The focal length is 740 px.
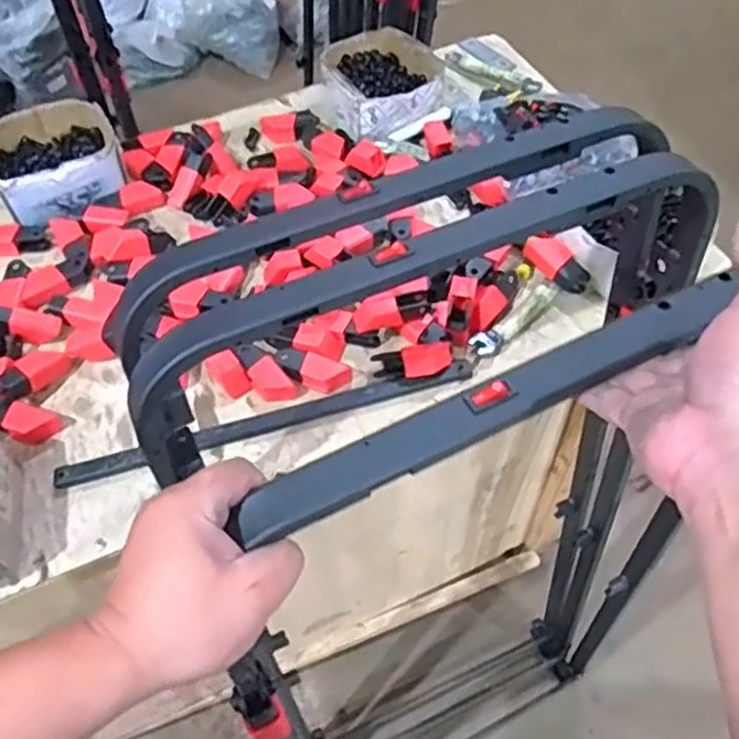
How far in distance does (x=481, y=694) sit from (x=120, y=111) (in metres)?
1.160

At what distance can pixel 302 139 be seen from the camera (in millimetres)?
1073

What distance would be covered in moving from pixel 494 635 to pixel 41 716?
3.969ft

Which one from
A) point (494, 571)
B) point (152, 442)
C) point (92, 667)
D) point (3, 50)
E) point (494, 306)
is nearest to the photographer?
point (92, 667)

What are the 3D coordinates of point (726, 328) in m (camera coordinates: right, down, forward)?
(0.170, -0.020, 0.352)

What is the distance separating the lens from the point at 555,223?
547 mm

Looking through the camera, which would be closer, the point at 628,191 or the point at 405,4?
the point at 628,191

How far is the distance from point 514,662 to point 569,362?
1.094 metres

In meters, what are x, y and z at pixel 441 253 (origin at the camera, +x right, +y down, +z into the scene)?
(0.051, -0.081, 0.517)

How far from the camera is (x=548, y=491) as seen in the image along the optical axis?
4.093 feet

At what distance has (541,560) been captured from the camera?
1.417 metres

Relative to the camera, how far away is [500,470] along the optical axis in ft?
3.608

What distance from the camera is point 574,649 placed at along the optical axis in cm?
135.0

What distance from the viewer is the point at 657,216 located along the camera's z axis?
69.3 centimetres

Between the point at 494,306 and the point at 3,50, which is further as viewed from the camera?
the point at 3,50

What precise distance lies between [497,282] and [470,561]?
0.659 meters

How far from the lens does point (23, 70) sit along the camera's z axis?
2289mm

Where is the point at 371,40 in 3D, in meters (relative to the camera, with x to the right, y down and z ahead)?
(0.003, -0.514, 1.154)

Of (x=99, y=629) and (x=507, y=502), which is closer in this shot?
(x=99, y=629)

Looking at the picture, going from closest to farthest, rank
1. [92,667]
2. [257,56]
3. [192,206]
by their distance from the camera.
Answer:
[92,667]
[192,206]
[257,56]

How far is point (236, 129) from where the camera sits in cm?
111.5

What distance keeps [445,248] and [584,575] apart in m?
0.815

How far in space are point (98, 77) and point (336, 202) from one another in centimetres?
62.9
